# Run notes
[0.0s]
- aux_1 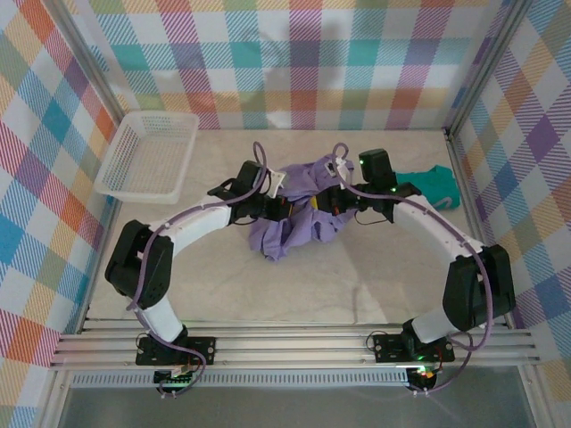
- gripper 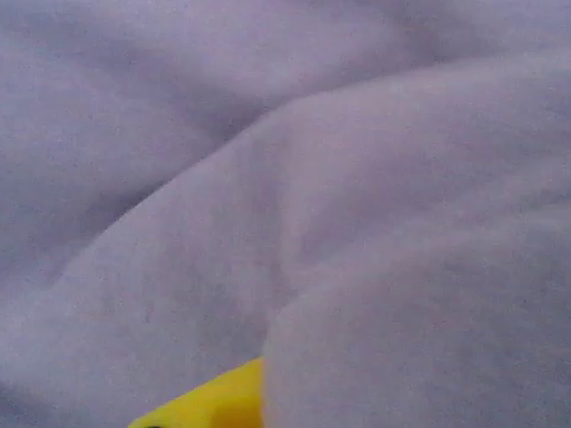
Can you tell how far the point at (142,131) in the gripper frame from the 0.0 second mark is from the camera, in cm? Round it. 20
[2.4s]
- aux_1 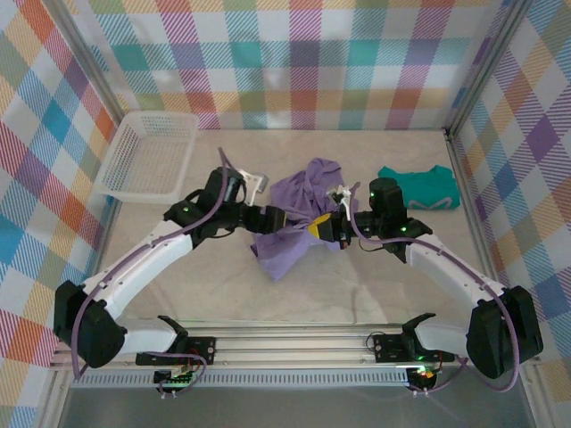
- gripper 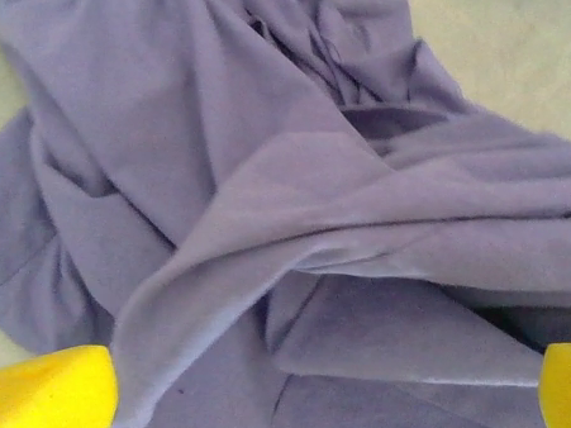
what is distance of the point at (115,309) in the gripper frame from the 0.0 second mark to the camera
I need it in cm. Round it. 17
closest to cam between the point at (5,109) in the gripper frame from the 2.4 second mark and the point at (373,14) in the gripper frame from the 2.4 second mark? point at (5,109) in the gripper frame from the 2.4 second mark
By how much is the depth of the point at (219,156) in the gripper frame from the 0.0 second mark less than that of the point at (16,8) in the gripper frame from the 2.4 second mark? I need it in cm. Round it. 6
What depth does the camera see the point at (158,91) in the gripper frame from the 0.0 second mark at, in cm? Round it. 20
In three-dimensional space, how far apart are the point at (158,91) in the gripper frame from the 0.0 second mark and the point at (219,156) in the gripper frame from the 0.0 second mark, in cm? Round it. 4
